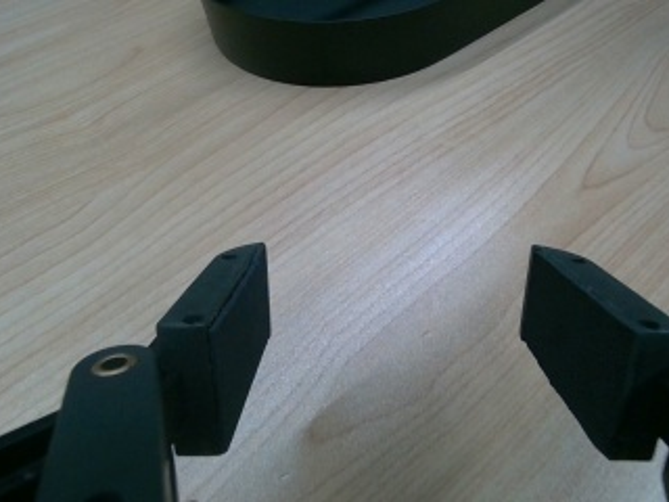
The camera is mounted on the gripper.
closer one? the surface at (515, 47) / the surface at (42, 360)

The surface at (42, 360).

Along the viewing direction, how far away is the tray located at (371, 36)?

0.193 metres.

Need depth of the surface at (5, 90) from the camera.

0.232 metres.

